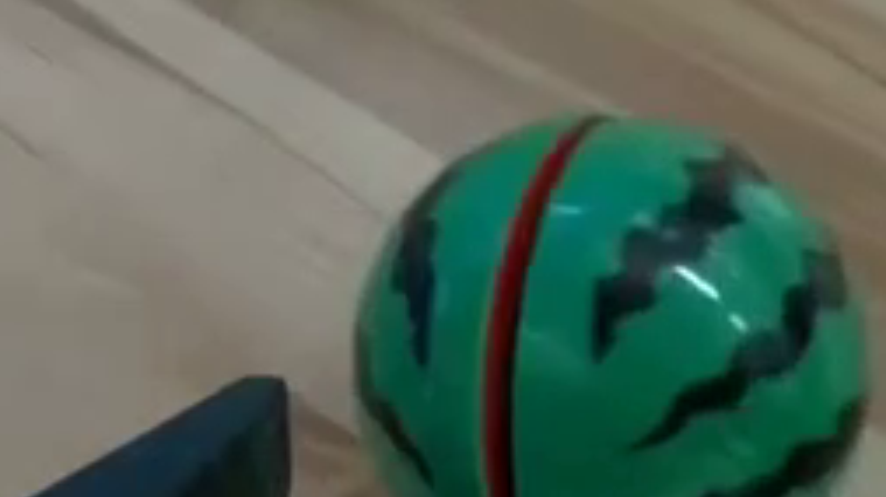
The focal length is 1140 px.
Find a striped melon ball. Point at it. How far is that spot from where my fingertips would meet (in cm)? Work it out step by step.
Where the fingertips would meet: at (624, 424), depth: about 10.9 cm
Striped melon ball: at (604, 355), depth: about 11.8 cm
Ahead = object depth - fingertip depth = 11.8 - 10.9 = 0.9 cm
Right of the fingertips: about -0.1 cm
Down from the fingertips: about -0.6 cm
Distance = sqrt(ahead^2 + right^2 + down^2) = sqrt(0.9^2 + (-0.1)^2 + (-0.6)^2) = 1.1 cm
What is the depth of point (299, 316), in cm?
18.4
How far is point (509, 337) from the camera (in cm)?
12.0
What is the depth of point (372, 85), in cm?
18.3
